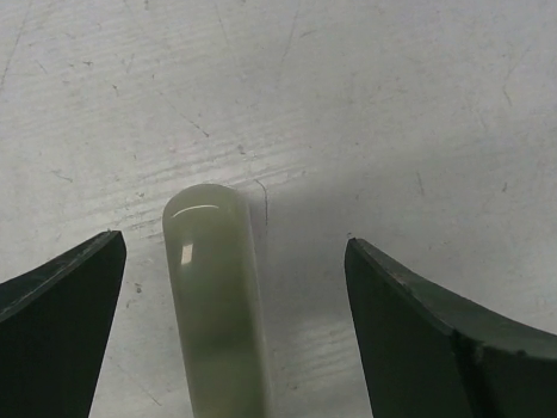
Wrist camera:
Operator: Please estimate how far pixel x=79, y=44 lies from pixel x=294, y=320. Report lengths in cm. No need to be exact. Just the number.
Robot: 16
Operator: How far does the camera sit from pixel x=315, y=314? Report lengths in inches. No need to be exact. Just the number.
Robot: 8
